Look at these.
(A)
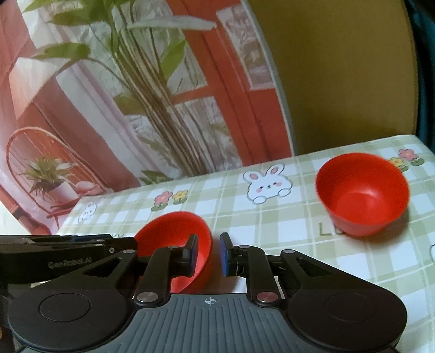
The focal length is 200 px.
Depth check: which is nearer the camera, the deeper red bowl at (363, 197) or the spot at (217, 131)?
the deeper red bowl at (363, 197)
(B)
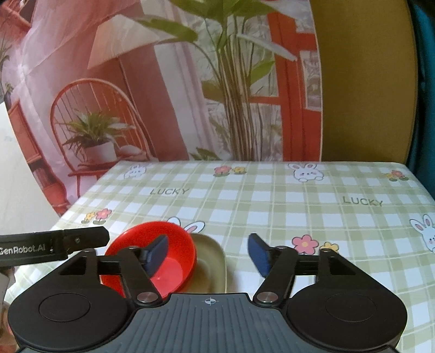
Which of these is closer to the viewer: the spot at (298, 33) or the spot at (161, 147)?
the spot at (298, 33)
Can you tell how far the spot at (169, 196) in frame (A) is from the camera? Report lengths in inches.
roughly 15.5 inches
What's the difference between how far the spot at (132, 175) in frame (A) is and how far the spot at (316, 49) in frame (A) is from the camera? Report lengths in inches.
roughly 9.3 inches
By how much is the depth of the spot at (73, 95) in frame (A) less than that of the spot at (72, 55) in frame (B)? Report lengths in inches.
3.8 inches
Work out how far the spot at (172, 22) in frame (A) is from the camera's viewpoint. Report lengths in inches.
roughly 10.0 inches
